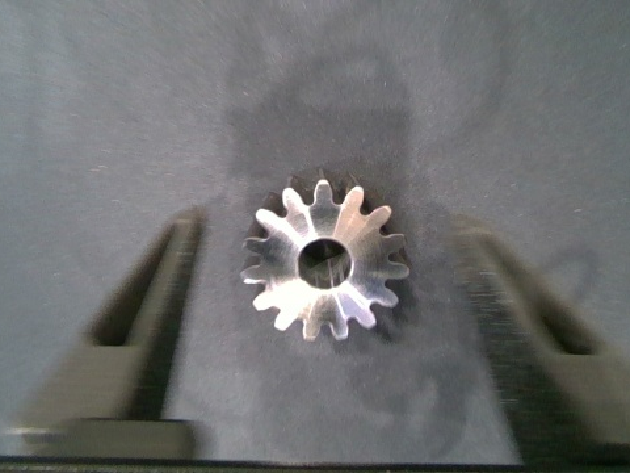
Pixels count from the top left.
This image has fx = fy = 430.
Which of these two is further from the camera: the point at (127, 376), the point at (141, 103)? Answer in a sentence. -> The point at (141, 103) sits farther back.
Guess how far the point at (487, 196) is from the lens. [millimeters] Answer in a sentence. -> It's about 153 mm away.
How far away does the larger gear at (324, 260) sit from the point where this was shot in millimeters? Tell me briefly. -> 131 mm from the camera.
